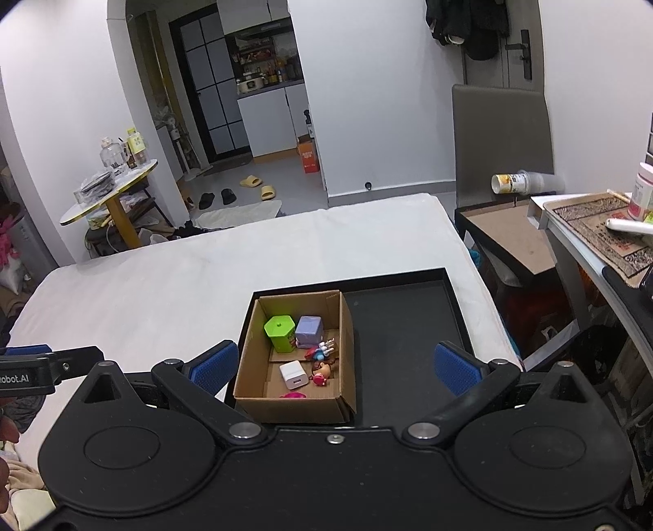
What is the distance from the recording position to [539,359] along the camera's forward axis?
0.629 m

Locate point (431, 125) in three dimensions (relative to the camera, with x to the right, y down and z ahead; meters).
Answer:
(0.519, -0.790, 1.475)

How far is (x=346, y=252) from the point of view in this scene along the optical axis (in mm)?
702

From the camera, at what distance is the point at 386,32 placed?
3.786 ft

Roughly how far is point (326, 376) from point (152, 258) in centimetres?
75.8

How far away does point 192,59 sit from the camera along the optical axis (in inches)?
91.76

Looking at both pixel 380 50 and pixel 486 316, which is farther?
pixel 380 50

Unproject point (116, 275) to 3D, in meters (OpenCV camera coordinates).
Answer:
(-0.745, 0.018, 0.843)

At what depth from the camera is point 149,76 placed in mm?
2197

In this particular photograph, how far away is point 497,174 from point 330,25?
3.571 ft

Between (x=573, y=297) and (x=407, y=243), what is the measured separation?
1.292 ft

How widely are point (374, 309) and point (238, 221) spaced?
147.7cm

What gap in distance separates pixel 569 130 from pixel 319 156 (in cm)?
126.8

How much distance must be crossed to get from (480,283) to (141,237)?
146.7cm

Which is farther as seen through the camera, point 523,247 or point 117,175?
point 117,175

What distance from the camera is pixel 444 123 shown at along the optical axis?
146.4cm

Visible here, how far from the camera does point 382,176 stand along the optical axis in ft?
5.533

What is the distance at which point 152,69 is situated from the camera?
7.185 feet

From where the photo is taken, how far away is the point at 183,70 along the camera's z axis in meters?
2.366

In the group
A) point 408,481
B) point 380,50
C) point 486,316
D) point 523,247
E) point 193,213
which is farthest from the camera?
point 193,213

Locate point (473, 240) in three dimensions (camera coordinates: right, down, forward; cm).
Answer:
(34.7, -7.6, 71.5)

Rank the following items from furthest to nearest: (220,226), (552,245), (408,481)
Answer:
(220,226)
(552,245)
(408,481)

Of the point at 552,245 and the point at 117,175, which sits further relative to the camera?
the point at 117,175
